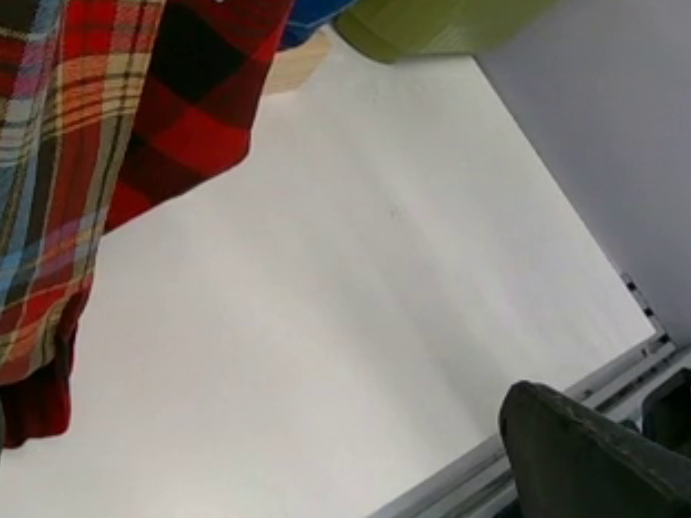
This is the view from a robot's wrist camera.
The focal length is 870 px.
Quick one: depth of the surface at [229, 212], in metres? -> Looks like 0.595 m.
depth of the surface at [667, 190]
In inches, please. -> Depth: 34.6 in.
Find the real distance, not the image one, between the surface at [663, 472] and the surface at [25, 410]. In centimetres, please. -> Estimated: 34.2 cm.
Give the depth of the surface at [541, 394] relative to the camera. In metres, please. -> It's 0.142 m away.
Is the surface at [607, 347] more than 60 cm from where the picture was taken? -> Yes.
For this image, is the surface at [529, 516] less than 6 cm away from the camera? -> No.
